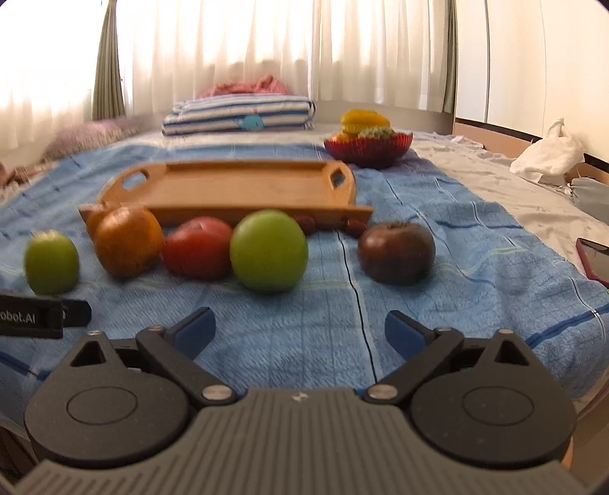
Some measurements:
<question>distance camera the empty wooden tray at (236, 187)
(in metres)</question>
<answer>0.419 m</answer>
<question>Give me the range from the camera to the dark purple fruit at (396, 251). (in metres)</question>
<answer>0.203 m</answer>
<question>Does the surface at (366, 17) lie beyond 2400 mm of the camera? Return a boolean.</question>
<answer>false</answer>
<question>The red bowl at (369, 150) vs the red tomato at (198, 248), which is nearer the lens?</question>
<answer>the red tomato</answer>
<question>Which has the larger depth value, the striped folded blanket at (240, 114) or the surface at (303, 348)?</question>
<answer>the striped folded blanket at (240, 114)</answer>
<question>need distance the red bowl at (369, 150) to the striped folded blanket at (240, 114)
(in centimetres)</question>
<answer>78.2 cm</answer>
